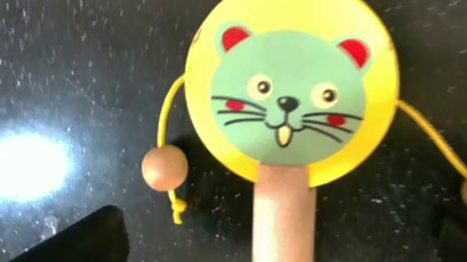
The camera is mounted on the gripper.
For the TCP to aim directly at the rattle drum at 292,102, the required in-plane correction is 1mm right and 30mm up.
